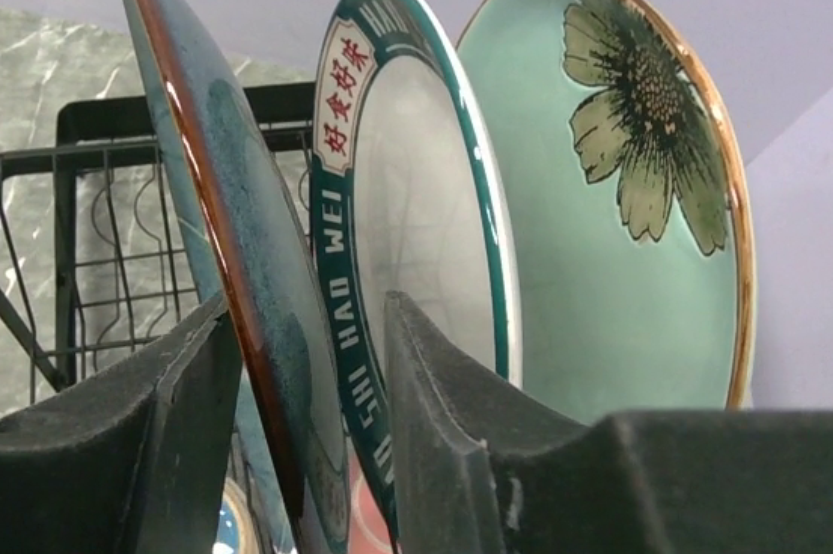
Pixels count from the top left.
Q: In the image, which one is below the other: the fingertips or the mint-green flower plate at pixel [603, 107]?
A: The fingertips
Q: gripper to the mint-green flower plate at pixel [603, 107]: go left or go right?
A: Right
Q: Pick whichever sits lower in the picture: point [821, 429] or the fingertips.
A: Point [821, 429]
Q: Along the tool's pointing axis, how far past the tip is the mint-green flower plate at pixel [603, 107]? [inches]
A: 3.6 inches
